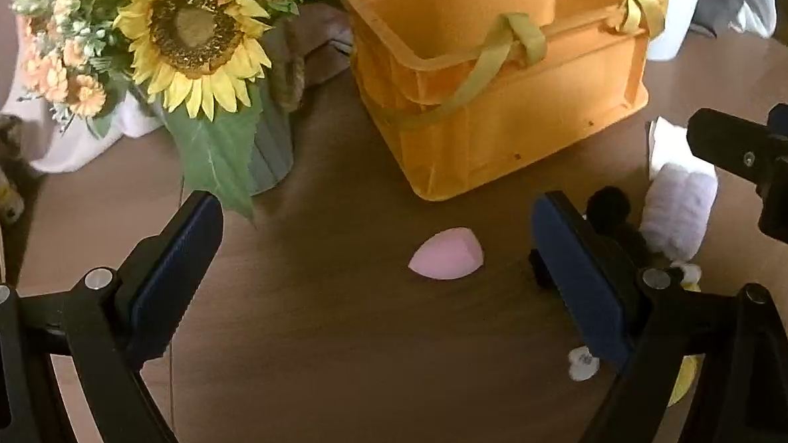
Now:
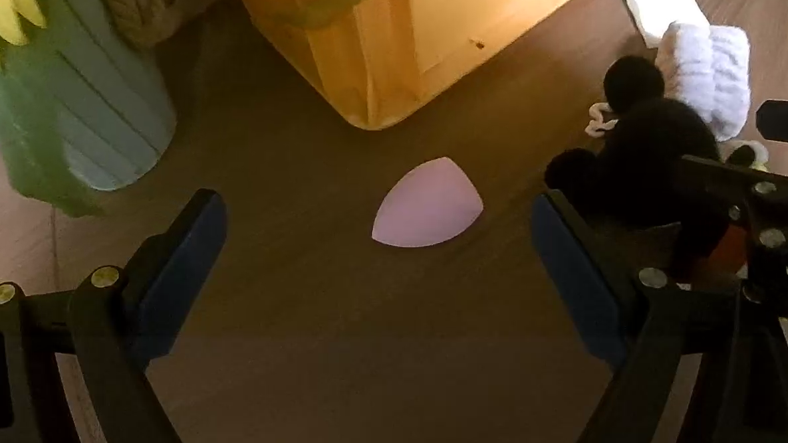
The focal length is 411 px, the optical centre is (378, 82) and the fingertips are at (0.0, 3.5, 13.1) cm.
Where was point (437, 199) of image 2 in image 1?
[455, 253]
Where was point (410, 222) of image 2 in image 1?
[434, 263]
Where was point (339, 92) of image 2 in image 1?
[413, 168]
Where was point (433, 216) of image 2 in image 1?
[449, 262]
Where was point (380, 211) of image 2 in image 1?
[417, 252]
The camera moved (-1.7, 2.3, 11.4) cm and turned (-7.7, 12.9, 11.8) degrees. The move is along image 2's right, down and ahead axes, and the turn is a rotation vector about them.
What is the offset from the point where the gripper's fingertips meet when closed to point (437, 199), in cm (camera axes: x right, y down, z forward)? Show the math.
In image 1: (455, 253)
Lens distortion: too large to triangulate
Depth by eye ≈ 17.1 cm
Right of the camera = (x − centre x) × depth / focal length = (437 − 378) × 17.1 / 411 = 2.5 cm
Down from the camera = (y − centre y) × depth / focal length = (199 − 82) × 17.1 / 411 = 4.9 cm
Offset = (right, down, depth) − fingertips = (2.5, 4.9, 17.1) − (0.0, 3.5, 13.1) = (2.5, 1.4, 4.0) cm
Would closing now pinch that exact spot? no
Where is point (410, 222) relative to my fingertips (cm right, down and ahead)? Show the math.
In image 1: (434, 263)
Lens distortion: too large to triangulate
Depth by eye ≈ 17.1 cm
Right of the camera ≈ 1.4 cm
Down from the camera ≈ 6.1 cm
Offset = (right, down, depth) − fingertips = (1.4, 6.1, 17.1) − (0.0, 3.5, 13.1) = (1.4, 2.6, 4.0) cm
Would closing now pinch that exact spot? no
